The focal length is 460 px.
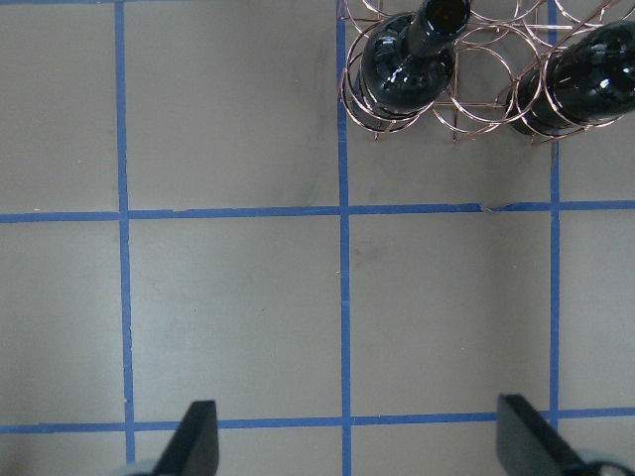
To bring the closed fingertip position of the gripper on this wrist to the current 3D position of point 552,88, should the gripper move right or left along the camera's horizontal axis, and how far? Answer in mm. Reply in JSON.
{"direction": "right", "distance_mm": 188}

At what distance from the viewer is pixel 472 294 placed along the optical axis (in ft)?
1.702

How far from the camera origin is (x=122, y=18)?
49.9cm

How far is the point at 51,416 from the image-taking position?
1.687ft

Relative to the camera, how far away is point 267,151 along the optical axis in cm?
50.8

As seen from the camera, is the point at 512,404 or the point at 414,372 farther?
the point at 414,372

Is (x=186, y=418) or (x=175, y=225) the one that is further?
(x=175, y=225)

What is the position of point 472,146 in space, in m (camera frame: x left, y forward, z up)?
(-0.167, 0.512, 0.099)

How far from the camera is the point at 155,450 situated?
20.39 inches

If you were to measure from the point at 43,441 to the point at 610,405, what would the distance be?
2.134ft

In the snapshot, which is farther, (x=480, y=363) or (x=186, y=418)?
(x=480, y=363)

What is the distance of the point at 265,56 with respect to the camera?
50.4 centimetres

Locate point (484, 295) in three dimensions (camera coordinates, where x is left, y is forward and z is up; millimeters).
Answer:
(-182, 519, -68)

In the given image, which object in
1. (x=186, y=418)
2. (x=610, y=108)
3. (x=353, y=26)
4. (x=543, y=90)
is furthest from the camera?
(x=353, y=26)

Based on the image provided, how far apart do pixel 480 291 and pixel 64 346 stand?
18.55 inches

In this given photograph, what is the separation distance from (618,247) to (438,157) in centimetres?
23.2

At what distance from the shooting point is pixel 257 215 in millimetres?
511

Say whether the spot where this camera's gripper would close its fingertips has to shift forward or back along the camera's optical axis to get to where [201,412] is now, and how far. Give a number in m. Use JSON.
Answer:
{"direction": "back", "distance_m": 0.026}

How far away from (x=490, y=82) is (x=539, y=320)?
0.899 ft

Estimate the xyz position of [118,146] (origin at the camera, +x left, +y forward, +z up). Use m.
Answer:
(0.226, 0.505, 0.098)

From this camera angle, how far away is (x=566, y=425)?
0.527 meters

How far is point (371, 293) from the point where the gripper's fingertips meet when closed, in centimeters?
35.9

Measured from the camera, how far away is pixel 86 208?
0.507 meters

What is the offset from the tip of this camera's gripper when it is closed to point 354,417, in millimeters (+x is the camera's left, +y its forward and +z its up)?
(-25, 362, -148)

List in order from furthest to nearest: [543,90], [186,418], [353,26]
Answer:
[353,26]
[543,90]
[186,418]

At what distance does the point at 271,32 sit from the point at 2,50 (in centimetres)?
29.5

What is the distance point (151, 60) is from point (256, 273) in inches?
10.24
